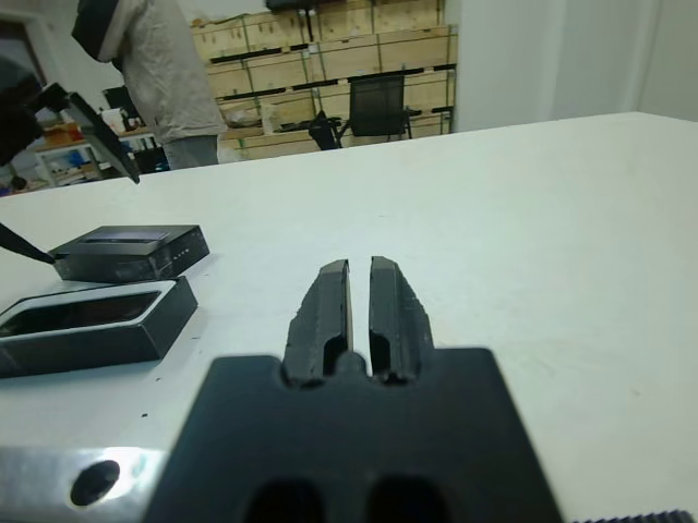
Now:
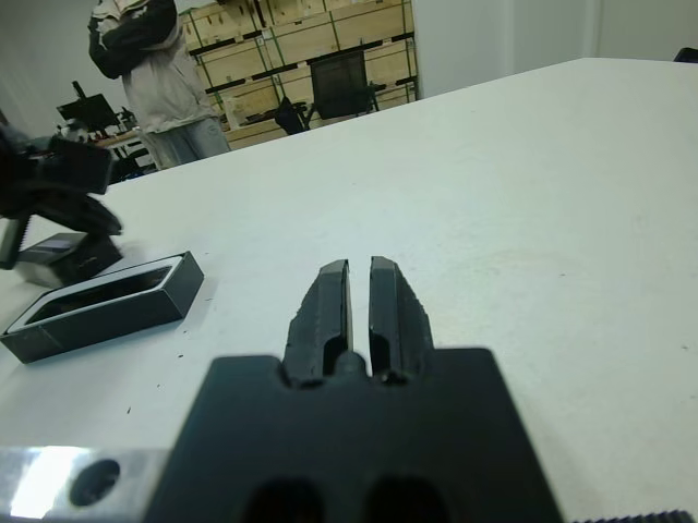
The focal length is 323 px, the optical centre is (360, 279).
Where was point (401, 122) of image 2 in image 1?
[436, 154]
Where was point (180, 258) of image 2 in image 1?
[173, 284]
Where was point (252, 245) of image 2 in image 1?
[258, 273]
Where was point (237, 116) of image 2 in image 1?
[272, 122]
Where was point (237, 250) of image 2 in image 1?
[241, 276]
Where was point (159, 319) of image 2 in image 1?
[133, 357]
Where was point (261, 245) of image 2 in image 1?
[268, 275]
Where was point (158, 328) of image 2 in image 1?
[130, 367]
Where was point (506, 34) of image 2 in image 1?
[548, 77]
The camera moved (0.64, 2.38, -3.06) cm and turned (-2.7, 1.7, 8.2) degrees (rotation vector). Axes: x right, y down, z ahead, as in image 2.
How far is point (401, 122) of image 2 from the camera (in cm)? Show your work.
Same point in image 1: (436, 154)
Lens distortion: small
Corrected for the turn = (436, 154) rotated by (2.7, -1.7, -8.2) degrees = (408, 128)
Shift in x = 408 - 401 = 7 px, too small to triangulate
Depth by eye: about 54.3 cm
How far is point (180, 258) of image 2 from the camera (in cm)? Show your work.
Same point in image 1: (173, 284)
Lens distortion: small
Corrected for the turn = (173, 284) rotated by (2.7, -1.7, -8.2) degrees = (162, 297)
Shift in y = 297 - 258 = 39 px
Pixels from centre = 297 - 279 = 18 px
Depth = (focal length * move down - pixels from centre * move ahead) / shift = (323 * 2.38 - 18 * (-3.06)) / 39 = (768.74 - (-55.08)) / 39 = 823.82 / 39 = 21.1 cm
